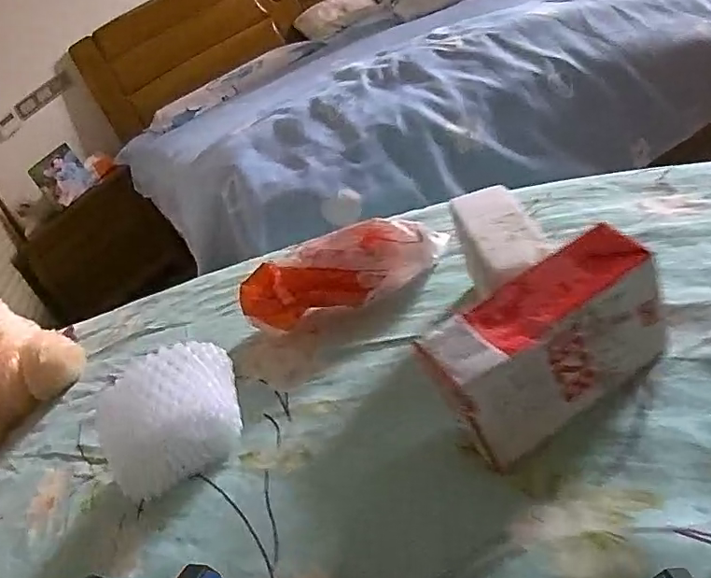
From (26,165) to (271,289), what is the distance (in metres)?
2.37

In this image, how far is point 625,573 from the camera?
0.437ft

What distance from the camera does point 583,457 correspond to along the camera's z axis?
175mm

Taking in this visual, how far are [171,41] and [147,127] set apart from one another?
15.44 inches

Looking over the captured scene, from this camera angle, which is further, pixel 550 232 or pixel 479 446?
pixel 550 232

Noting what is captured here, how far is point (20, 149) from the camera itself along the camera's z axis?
213.9 cm

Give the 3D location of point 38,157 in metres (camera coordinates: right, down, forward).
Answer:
(-1.363, -0.629, 2.178)

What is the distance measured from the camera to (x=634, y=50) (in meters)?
0.62

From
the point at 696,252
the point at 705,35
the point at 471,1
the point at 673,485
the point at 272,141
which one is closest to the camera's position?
the point at 673,485

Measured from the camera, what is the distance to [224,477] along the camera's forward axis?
25.7 cm

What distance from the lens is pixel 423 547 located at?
0.576 ft

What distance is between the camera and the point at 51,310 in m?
2.07

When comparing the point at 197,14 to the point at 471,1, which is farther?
the point at 197,14

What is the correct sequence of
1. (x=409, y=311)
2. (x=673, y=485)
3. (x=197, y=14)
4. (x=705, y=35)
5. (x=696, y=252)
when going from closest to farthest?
1. (x=673, y=485)
2. (x=696, y=252)
3. (x=409, y=311)
4. (x=705, y=35)
5. (x=197, y=14)

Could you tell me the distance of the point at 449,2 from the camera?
160.3cm

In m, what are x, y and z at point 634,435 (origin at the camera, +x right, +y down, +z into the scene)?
(0.093, 0.047, 0.172)

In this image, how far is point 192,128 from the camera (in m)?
1.37

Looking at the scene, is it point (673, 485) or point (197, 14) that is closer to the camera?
point (673, 485)

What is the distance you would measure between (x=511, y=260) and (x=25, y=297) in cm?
221.7

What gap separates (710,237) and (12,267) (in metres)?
2.35

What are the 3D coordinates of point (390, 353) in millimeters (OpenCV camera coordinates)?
(17, 31, 276)

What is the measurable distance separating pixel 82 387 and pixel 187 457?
24.8cm

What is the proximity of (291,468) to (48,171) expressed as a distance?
7.302 ft
